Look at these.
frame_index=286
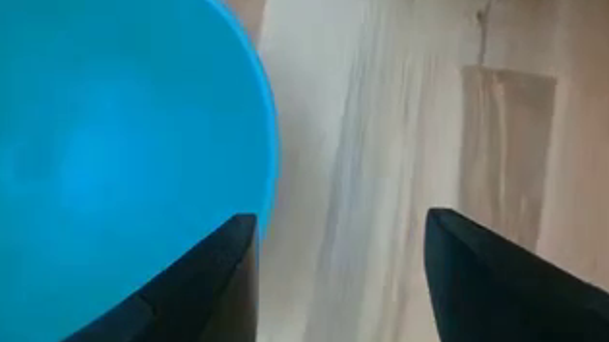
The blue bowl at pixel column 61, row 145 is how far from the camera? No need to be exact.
Approximately 270 mm.
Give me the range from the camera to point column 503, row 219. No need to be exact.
Approximately 265 mm.
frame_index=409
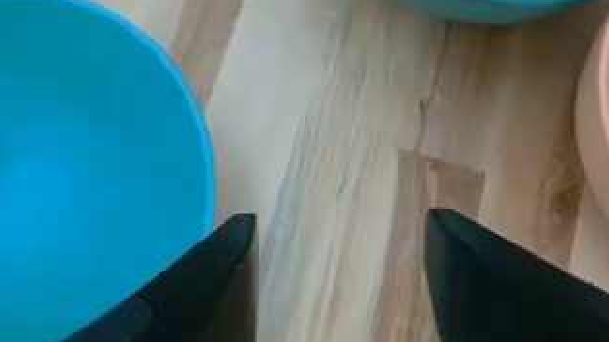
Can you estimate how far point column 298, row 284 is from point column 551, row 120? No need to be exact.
Approximately 139 mm.
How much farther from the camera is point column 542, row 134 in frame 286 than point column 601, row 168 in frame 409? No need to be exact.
37 mm.
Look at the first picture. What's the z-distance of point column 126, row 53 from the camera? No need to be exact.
Approximately 254 mm.
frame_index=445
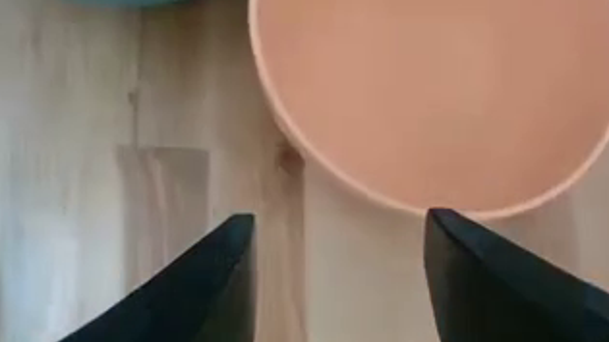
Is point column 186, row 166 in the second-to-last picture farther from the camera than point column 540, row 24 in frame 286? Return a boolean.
False
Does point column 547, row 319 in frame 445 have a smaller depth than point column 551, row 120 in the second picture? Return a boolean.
True
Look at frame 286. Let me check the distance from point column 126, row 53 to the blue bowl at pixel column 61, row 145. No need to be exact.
Approximately 52 mm.
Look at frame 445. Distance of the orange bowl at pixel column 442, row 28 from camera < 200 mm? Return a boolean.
False
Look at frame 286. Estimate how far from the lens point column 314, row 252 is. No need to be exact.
Approximately 269 mm.
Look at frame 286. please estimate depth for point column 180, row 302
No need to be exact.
Approximately 72 mm.
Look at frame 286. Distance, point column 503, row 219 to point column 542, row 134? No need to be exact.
Approximately 40 mm.
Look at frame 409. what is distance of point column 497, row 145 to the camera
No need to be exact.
Approximately 290 mm.
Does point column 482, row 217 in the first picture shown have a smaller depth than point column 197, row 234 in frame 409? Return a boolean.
False
